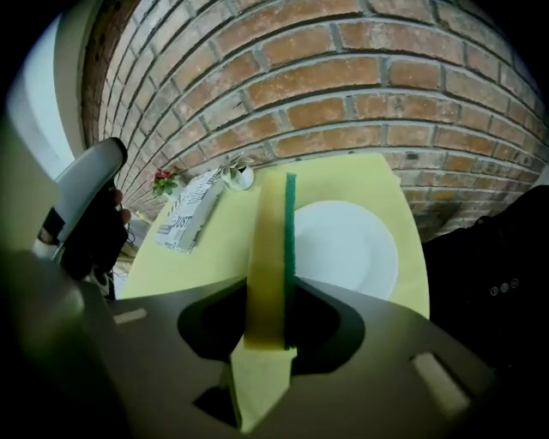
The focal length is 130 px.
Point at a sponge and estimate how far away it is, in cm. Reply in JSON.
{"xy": [271, 267], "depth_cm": 9.0}
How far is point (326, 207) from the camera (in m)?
0.175
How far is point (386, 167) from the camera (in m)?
0.186
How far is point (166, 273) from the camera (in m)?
0.245
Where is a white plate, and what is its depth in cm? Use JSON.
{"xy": [346, 247], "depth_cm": 14.5}
